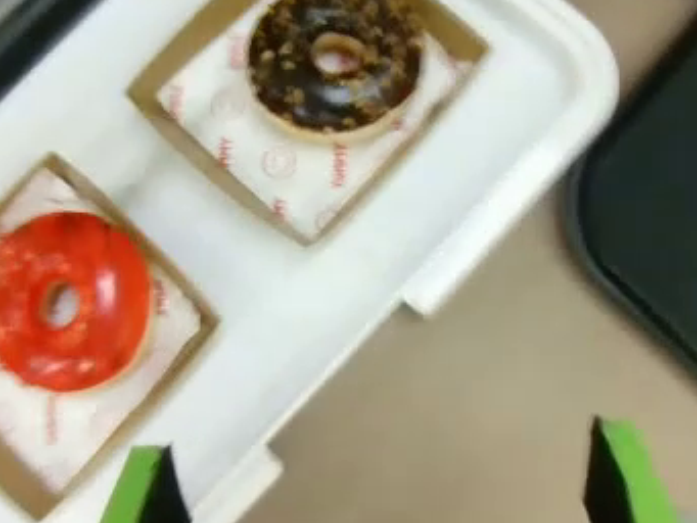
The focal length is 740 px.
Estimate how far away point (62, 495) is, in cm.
35.1
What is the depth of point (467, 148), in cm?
38.7
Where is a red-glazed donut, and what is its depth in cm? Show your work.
Location: (68, 282)
Opposite edges: (66, 213), (66, 391)
Apparent size = 391 - 213 = 178 px
True size ≈ 8.7 cm
Depth = focal length × true size / apparent size = 740 × 8.7 / 178 = 36.2 cm
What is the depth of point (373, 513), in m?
0.356
